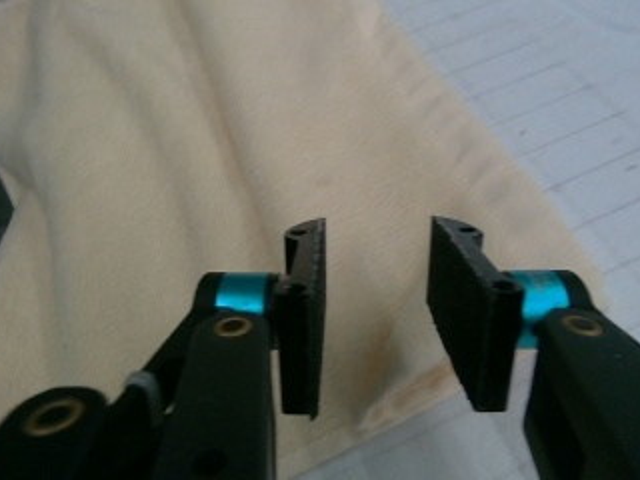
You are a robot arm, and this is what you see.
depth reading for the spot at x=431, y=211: 7 inches.
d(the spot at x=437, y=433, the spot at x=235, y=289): 3 inches.
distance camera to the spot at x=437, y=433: 5 inches.
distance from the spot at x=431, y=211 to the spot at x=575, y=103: 4 inches.
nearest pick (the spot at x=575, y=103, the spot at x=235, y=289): The spot at x=235, y=289.
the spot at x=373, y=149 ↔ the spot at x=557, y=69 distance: 4 inches.
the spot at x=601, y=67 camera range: 8 inches.
